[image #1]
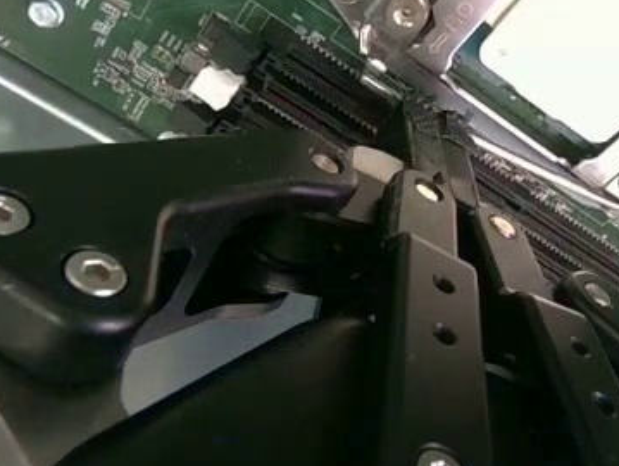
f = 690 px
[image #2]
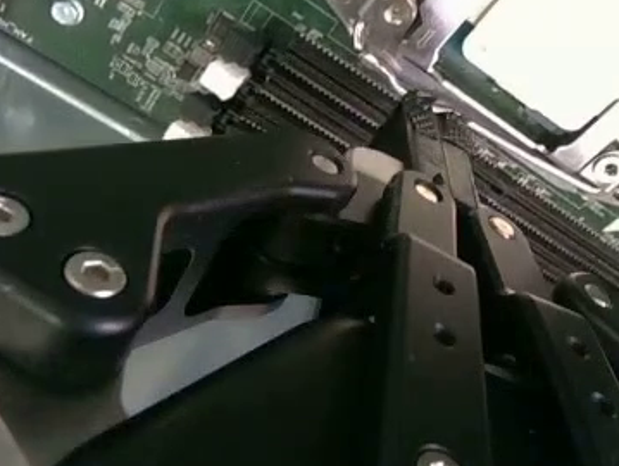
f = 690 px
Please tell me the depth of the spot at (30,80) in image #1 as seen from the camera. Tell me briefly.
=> I'd say 0.168 metres.
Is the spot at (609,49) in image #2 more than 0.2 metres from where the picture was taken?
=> nope
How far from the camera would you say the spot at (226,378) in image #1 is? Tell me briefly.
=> 0.074 metres.
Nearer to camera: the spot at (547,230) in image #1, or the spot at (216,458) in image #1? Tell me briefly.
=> The spot at (216,458) in image #1.
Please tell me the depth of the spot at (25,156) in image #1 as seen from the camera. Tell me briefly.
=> Close to 0.083 metres.
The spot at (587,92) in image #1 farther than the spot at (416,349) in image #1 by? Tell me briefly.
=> 0.063 metres behind.
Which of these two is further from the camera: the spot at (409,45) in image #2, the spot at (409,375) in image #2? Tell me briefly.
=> That's the spot at (409,45) in image #2.
